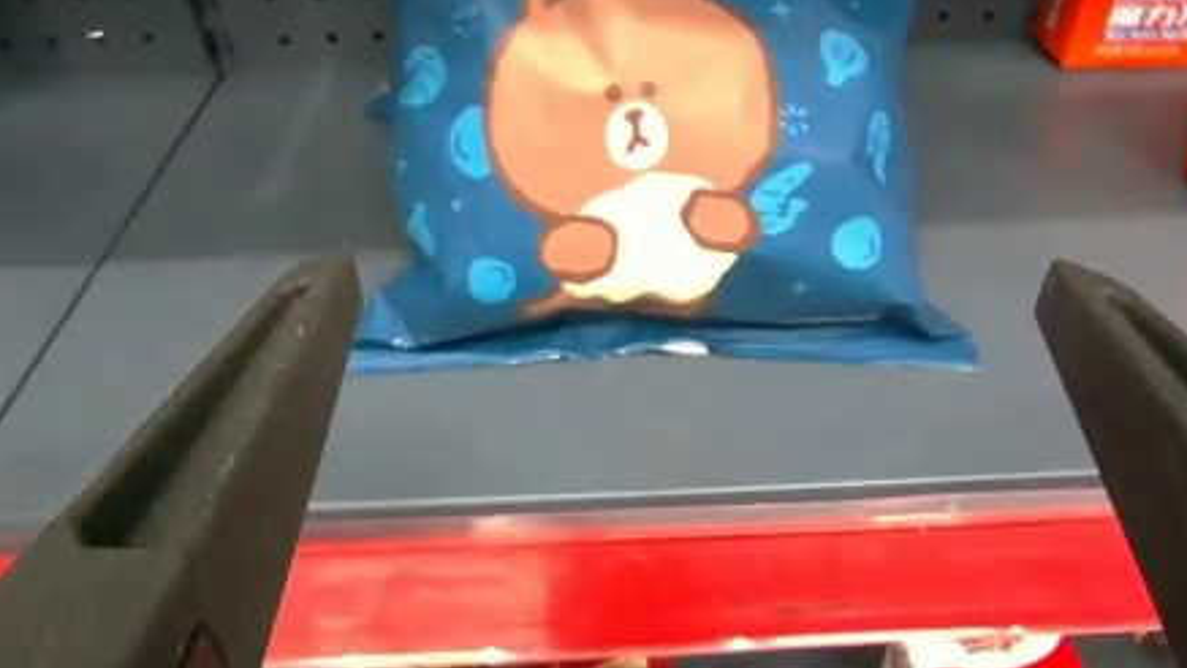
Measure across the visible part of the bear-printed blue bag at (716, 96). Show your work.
Actual size ≈ 15.5 cm
Edges: (395, 96), (897, 96)
Size in pixels = 897 − 395 = 502 px
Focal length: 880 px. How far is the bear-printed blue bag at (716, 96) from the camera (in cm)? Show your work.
Depth = focal length × actual size ÷ size in pixels = 880 × 15.5 ÷ 502 = 27.2 cm
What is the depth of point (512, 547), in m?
0.251
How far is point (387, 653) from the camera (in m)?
0.260
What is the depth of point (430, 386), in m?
0.286
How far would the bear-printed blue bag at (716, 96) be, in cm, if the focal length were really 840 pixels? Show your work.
Depth = focal length × actual size ÷ size in pixels = 840 × 15.5 ÷ 502 = 25.9 cm
